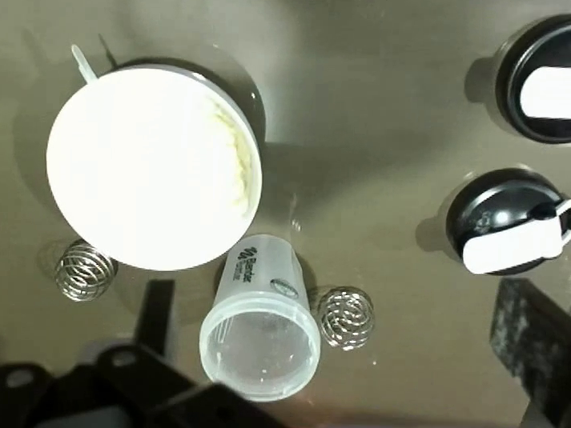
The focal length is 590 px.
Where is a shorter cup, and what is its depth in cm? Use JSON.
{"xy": [261, 301], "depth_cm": 41.9}
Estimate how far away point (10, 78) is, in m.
0.489
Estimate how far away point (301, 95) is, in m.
0.476
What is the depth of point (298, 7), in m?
0.446
